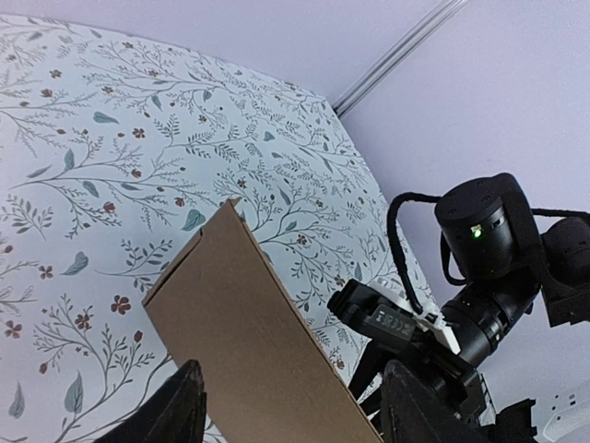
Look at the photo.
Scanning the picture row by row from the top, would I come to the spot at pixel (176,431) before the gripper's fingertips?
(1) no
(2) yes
1
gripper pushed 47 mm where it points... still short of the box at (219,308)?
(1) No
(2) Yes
2
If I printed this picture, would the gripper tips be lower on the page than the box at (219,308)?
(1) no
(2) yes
2
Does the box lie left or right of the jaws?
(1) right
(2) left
2
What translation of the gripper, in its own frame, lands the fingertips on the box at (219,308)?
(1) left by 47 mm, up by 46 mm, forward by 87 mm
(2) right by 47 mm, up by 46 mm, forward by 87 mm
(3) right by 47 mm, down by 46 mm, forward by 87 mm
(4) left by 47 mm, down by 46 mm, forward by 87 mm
4
